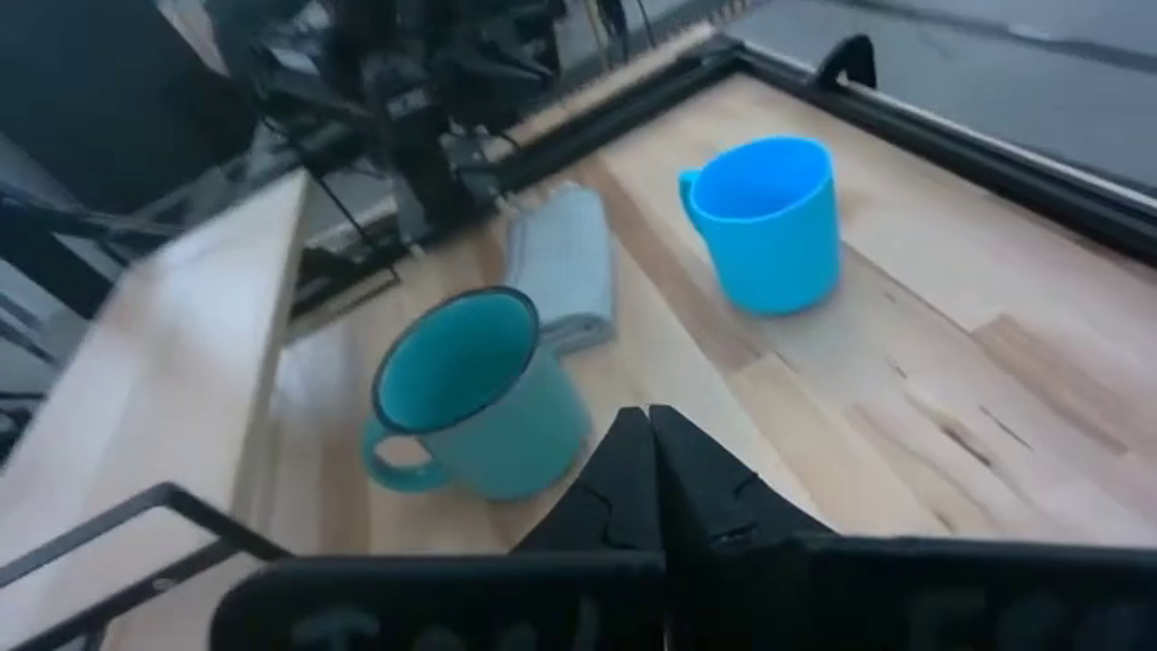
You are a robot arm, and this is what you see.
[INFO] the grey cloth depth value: 0.513 metres
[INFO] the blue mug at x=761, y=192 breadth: 0.079 metres
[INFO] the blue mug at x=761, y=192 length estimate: 0.114 metres
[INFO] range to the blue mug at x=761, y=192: 0.406 metres
